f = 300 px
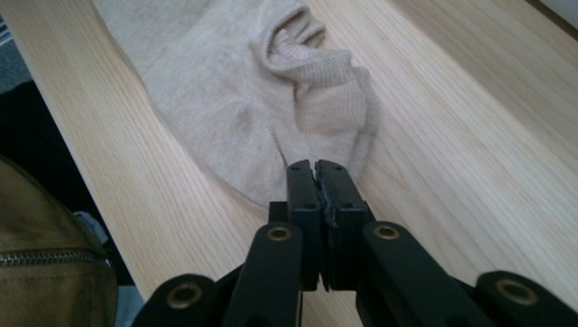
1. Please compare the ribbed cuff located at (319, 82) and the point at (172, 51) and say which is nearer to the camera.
The ribbed cuff located at (319, 82)
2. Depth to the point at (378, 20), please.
0.145 meters
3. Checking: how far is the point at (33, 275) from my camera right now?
0.163 meters
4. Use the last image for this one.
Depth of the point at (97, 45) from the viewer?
0.162 meters
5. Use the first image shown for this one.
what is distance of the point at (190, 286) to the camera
0.049 meters
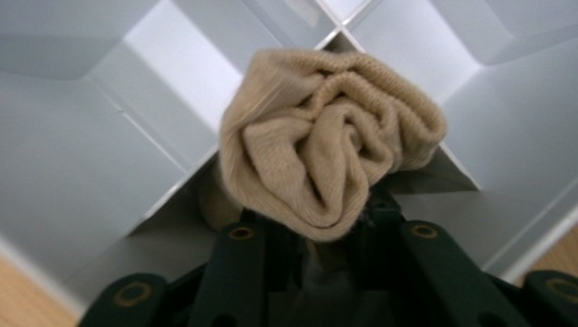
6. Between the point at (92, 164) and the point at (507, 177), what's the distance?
0.120 meters
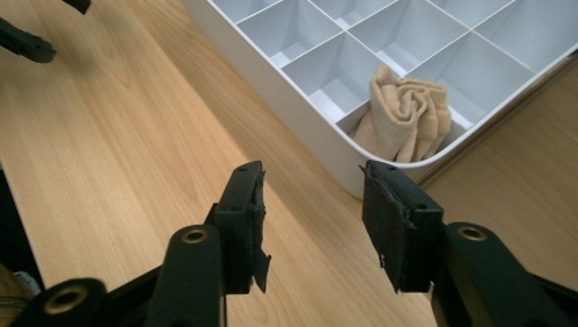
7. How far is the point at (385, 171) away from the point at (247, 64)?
0.183 meters
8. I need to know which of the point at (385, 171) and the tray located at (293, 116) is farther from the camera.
The tray located at (293, 116)
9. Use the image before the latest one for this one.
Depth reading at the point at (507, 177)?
0.080 meters
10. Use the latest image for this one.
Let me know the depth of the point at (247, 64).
0.242 meters
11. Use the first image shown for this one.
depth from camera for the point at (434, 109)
0.131 meters
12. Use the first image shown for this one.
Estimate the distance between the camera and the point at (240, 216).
0.130 meters
